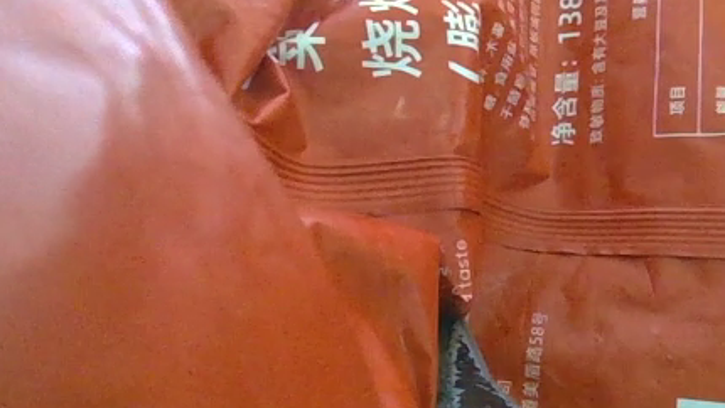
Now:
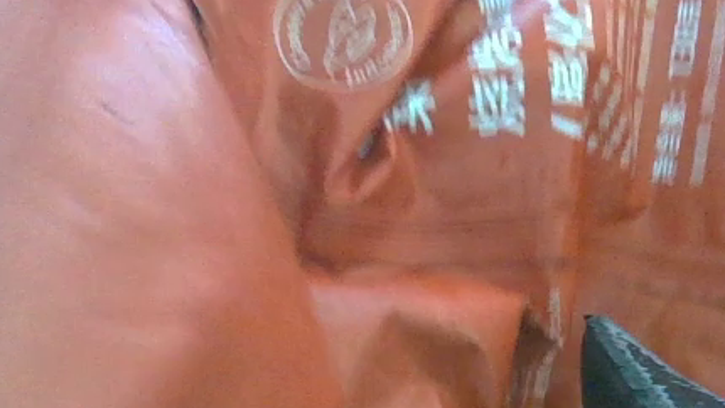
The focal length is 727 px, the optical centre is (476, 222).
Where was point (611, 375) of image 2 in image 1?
on the gripper
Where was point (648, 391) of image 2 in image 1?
on the gripper
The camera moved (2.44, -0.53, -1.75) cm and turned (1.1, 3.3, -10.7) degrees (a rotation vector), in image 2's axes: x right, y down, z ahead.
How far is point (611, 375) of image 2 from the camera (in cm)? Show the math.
Match in image 1: it moves with the camera, so can't triangulate
Depth by eye ≈ 11.4 cm
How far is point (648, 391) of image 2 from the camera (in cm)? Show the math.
Match in image 1: it moves with the camera, so can't triangulate
Depth by eye ≈ 10.5 cm
